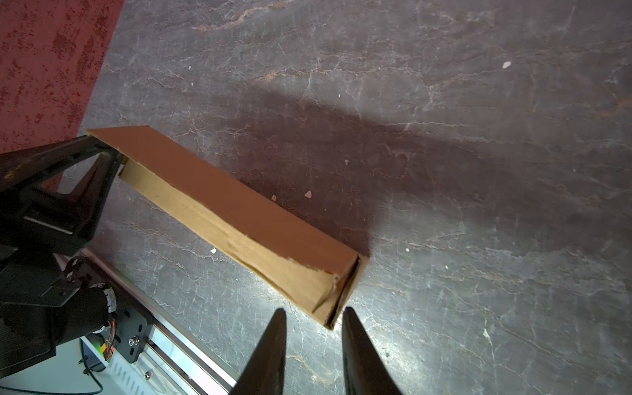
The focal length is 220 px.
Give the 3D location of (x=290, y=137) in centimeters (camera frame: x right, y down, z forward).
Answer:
(-3.5, -7.4, 29.6)

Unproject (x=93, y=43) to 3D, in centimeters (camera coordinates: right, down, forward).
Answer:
(-47.5, -30.9, 46.1)

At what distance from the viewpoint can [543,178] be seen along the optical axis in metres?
0.21

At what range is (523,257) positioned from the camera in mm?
213

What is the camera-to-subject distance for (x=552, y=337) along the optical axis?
0.20 m

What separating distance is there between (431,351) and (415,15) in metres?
0.34

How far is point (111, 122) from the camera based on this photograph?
41.1cm

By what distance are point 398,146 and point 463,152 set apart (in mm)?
63

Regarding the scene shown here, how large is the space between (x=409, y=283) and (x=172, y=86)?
1.469 ft

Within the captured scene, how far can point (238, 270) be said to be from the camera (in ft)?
0.99

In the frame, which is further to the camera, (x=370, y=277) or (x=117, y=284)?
(x=117, y=284)

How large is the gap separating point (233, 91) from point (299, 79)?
0.344 feet

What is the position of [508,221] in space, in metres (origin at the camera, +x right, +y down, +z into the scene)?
(0.183, 0.021, 0.219)

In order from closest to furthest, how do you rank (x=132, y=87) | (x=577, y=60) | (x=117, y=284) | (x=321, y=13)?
(x=577, y=60)
(x=321, y=13)
(x=117, y=284)
(x=132, y=87)

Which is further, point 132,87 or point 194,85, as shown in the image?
point 132,87

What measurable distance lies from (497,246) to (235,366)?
12.93 inches

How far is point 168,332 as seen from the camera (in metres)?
0.33

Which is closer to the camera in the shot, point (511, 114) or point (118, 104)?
point (511, 114)

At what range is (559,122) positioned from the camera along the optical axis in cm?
21.2

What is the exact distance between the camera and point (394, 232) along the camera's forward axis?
0.25m

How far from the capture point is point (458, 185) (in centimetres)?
23.3

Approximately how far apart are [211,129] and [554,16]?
1.358 ft

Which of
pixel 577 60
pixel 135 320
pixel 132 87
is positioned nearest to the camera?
pixel 577 60
